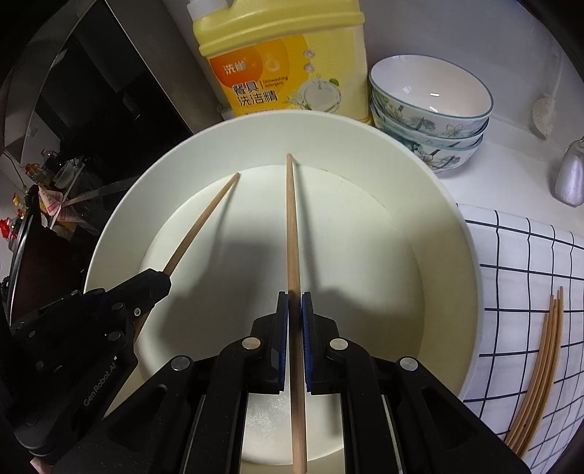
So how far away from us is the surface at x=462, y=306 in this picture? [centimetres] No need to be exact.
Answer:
8 centimeters
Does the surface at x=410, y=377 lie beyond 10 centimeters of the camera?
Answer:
no
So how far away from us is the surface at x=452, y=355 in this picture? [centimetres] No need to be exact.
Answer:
8 centimeters
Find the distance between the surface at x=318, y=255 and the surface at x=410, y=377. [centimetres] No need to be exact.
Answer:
11 centimeters
